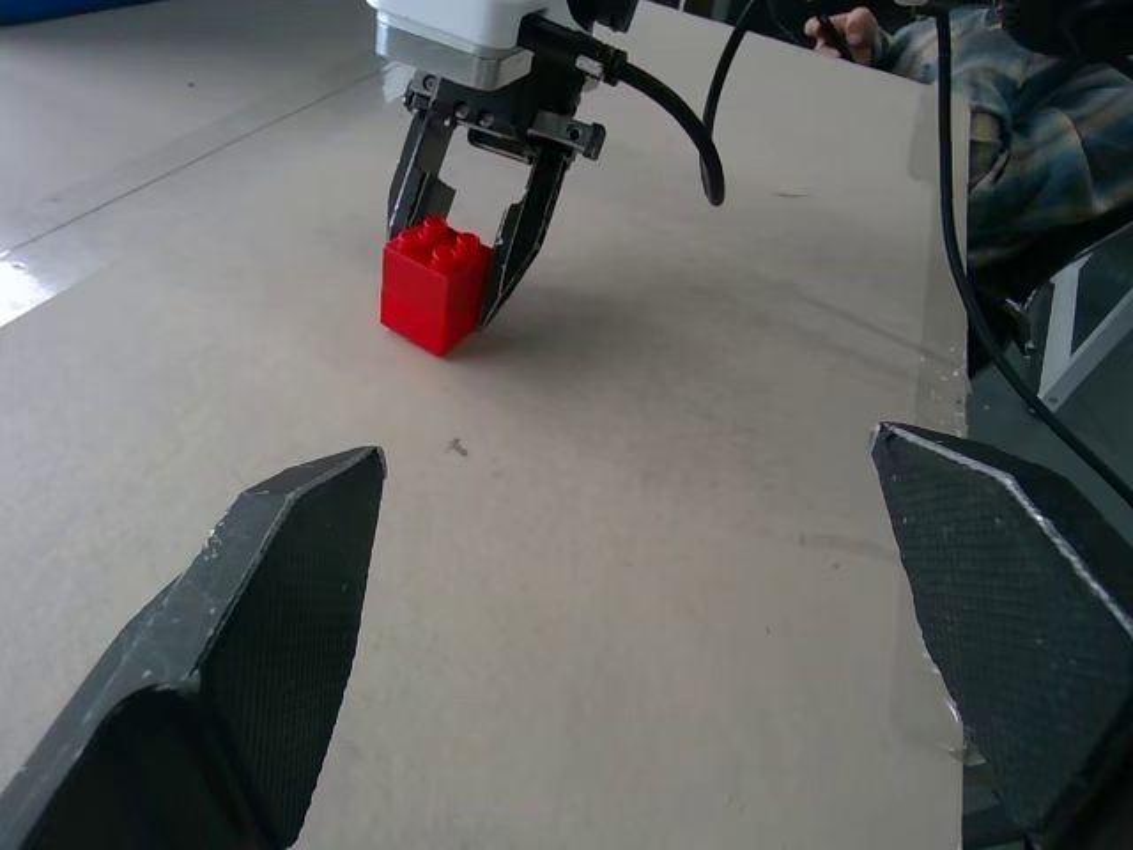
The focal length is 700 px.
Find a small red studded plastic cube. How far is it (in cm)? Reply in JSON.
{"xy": [434, 266], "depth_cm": 25.3}
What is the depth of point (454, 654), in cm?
18.9
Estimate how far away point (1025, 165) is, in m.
0.84
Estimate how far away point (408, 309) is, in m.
0.27
